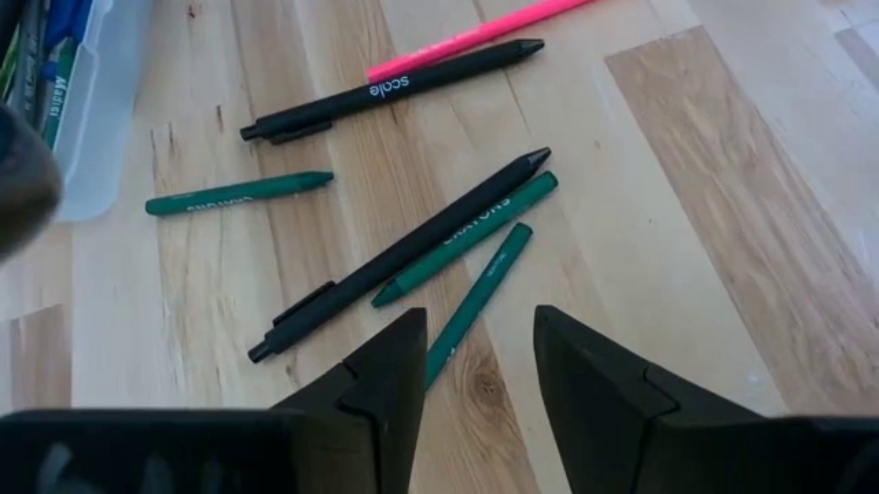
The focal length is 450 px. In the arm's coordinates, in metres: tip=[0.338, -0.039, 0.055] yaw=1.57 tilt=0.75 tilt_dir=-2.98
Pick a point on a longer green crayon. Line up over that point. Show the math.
Longer green crayon: at (541, 185)
Spot straight below the gripper: (495, 364)
Error right in the image ≈ 0.022 m
Error up in the image ≈ 0.068 m
Image right, in the arm's axes = (cos(yaw), sin(yaw)) = (cos(1.57), sin(1.57)) = (0.001, 1.000)
Image up, in the arm's axes = (-sin(yaw), cos(yaw)) = (-1.000, 0.001)
Move = error right * image right + error up * image up = 0.022 * (0.001, 1.000) + 0.068 * (-1.000, 0.001) = (-0.068, 0.022) m
New position = tip + move = (0.338, -0.039) + (-0.068, 0.022) = (0.270, -0.017) m
Length of the move = sqrt((-0.068)^2 + 0.022^2) = 0.071 m
Lined up to begin with (within 0.02 m)? 0.071 >= 0.02, so no
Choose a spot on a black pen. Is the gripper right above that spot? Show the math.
Black pen: at (297, 122)
Spot straight below the gripper: (495, 364)
Error right in the image ≈ -0.085 m
Error up in the image ≈ 0.109 m
Image right, in the arm's axes = (cos(yaw), sin(yaw)) = (cos(1.57), sin(1.57)) = (0.001, 1.000)
Image up, in the arm's axes = (-sin(yaw), cos(yaw)) = (-1.000, 0.001)
Move = error right * image right + error up * image up = -0.085 * (0.001, 1.000) + 0.109 * (-1.000, 0.001) = (-0.109, -0.085) m
New position = tip + move = (0.338, -0.039) + (-0.109, -0.085) = (0.229, -0.124) m
Length of the move = sqrt((-0.109)^2 + (-0.085)^2) = 0.138 m
Lined up (within 0.02 m)? 0.138 >= 0.02, so no
